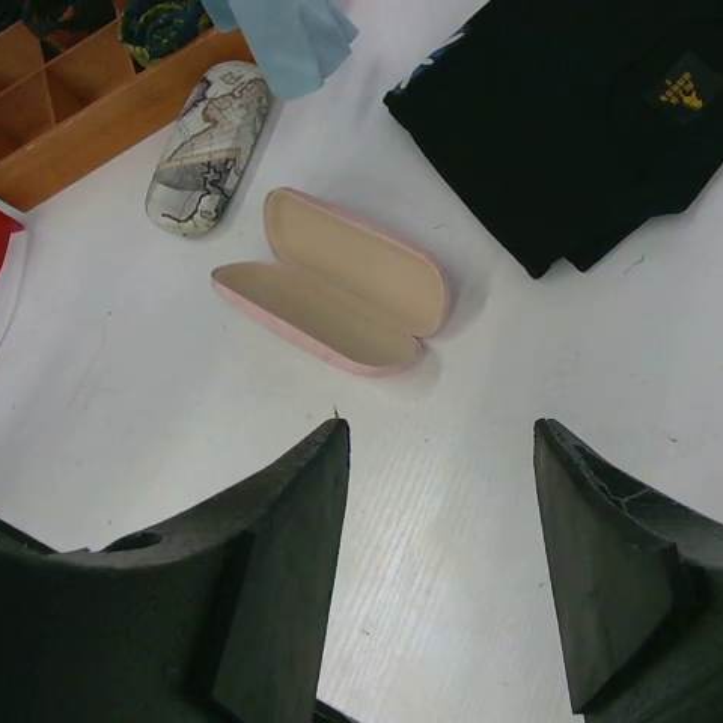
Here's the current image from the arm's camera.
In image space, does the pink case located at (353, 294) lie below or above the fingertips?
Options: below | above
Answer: above
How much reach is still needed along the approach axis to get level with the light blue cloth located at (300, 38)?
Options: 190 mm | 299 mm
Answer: 299 mm
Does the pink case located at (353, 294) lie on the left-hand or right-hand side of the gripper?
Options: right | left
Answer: left
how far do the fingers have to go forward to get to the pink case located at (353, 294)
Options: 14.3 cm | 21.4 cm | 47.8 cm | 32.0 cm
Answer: 21.4 cm
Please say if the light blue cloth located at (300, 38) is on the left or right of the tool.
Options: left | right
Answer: left
